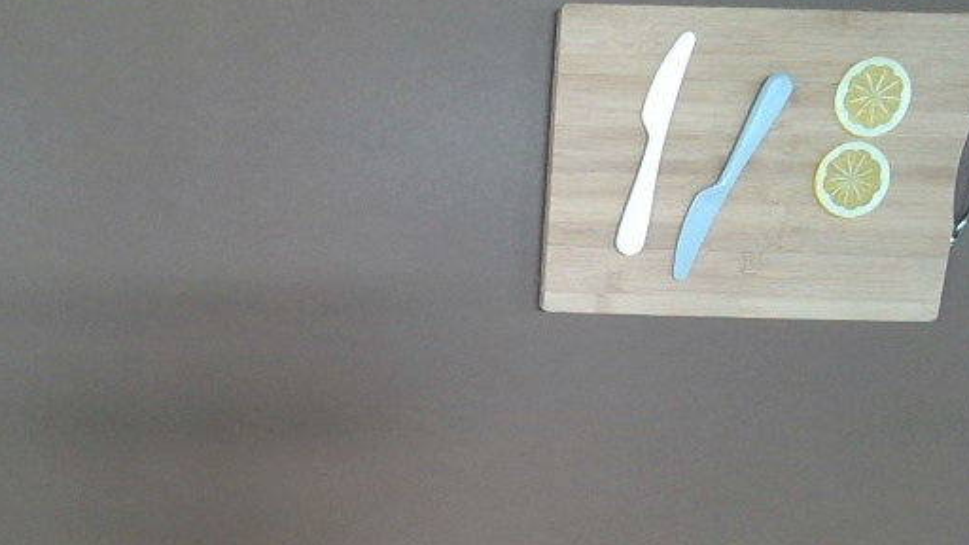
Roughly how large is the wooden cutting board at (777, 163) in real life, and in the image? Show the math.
Real span ≈ 32.3 cm
Opposite edges: (551, 157), (956, 168)
Apparent span = √((956 - 551)² + (168 - 157)²) = 405 px
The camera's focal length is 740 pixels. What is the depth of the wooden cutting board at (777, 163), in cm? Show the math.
Depth = focal length × real span / apparent span = 740 × 32.3 / 405 = 59.0 cm
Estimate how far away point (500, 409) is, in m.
0.629
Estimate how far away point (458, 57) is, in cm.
57.5
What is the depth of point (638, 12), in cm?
55.4
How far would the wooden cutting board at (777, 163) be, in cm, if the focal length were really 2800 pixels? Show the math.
Depth = focal length × real span / apparent span = 2800 × 32.3 / 405 = 223.3 cm
